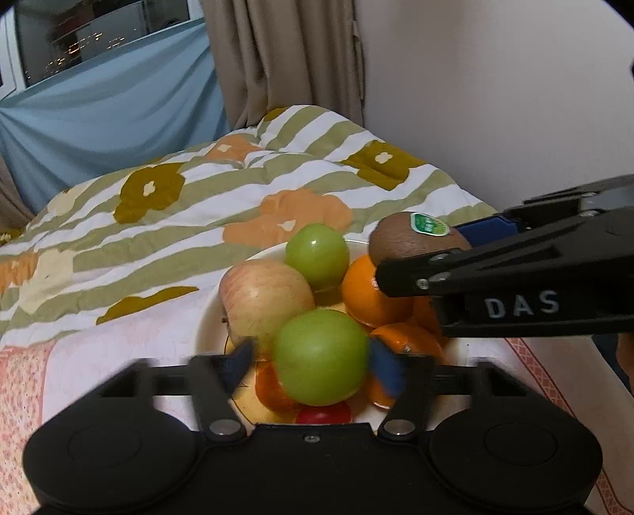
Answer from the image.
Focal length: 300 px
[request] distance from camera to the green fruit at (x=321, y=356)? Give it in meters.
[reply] about 0.132 meters
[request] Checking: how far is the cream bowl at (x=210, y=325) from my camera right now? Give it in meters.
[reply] about 0.220 meters
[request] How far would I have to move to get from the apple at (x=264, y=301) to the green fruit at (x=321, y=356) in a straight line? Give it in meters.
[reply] about 0.065 meters
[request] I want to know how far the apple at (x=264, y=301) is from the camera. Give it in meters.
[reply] about 0.184 meters
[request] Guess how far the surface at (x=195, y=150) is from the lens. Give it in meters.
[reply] about 1.043 meters
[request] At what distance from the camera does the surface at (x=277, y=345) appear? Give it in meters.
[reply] about 0.147 meters
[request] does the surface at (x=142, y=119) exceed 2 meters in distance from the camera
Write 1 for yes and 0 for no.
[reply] 0
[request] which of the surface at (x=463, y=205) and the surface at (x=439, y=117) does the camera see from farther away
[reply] the surface at (x=439, y=117)
